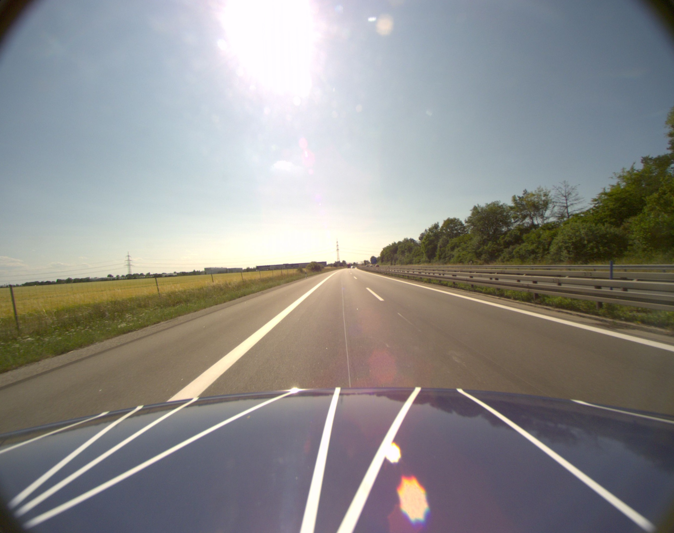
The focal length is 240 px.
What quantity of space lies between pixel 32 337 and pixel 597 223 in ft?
133

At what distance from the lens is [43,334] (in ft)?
21.6

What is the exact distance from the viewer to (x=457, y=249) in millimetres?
53399

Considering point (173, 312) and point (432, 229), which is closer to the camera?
point (173, 312)

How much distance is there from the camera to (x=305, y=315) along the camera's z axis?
8179 millimetres

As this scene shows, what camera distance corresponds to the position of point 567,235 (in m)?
25.5

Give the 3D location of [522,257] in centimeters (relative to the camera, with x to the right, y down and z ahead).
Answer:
(2534, -157, 3254)

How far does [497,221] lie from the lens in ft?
133

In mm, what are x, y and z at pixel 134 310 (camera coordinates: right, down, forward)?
(-8331, 1679, 9662)

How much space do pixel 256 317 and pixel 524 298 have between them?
31.4 feet

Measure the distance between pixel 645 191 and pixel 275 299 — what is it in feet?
114

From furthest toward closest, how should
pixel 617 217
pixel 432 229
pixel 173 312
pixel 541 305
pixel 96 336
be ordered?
pixel 432 229, pixel 617 217, pixel 173 312, pixel 541 305, pixel 96 336

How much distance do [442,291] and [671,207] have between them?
22.9 meters

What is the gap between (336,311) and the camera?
8702 mm

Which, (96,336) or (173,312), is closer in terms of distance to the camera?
(96,336)

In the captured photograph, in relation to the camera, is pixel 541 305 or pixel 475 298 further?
pixel 475 298

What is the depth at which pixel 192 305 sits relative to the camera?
10709mm

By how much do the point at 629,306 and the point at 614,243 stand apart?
25624 mm

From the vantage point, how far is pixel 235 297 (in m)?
13.4

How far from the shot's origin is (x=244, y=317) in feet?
26.3

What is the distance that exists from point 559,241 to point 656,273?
9.78 meters

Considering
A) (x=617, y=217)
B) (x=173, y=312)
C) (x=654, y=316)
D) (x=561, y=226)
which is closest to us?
(x=654, y=316)

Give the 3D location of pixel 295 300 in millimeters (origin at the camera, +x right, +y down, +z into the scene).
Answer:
(-2142, 1547, 11693)
